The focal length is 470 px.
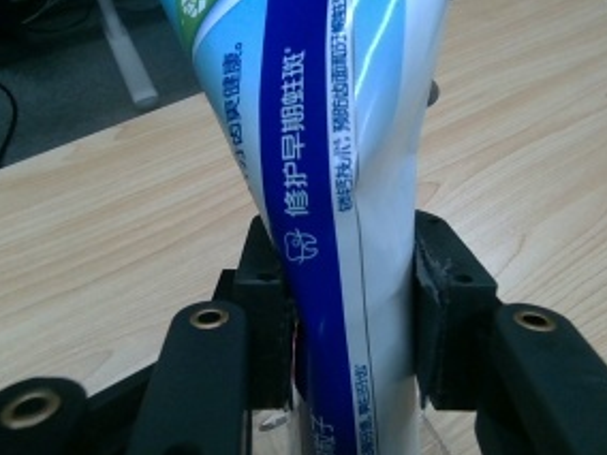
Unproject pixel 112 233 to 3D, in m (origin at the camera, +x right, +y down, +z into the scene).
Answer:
(-0.123, 0.004, 0.297)

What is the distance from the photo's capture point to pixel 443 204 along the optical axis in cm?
30.8

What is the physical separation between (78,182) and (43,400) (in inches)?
11.69

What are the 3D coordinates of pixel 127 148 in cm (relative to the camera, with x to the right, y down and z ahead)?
(-13.0, -5.8, 33.9)

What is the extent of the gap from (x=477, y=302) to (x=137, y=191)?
28.3cm

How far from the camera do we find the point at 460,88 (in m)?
0.37

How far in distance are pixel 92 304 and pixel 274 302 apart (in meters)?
0.23

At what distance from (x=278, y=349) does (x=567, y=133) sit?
341 millimetres

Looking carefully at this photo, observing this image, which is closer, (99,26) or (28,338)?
(28,338)

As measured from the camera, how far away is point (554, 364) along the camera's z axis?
62 millimetres

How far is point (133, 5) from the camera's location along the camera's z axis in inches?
62.57

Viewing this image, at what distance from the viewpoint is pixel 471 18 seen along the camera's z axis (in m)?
0.43

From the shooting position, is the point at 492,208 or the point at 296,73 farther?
the point at 492,208

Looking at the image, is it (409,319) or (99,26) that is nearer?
(409,319)

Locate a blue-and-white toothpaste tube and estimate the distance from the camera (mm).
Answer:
(328, 122), 69 mm

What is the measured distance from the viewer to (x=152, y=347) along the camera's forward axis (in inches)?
10.06

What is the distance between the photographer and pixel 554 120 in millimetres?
348

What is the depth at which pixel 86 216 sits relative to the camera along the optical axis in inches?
12.03
